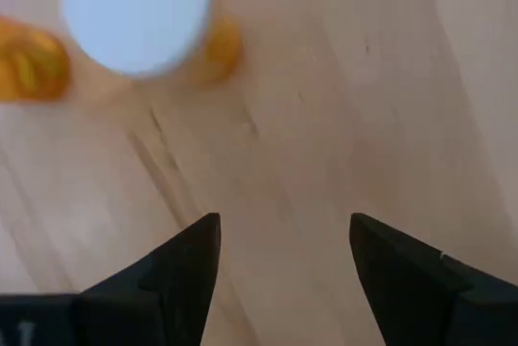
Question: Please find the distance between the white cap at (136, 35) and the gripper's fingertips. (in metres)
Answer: 0.076 metres

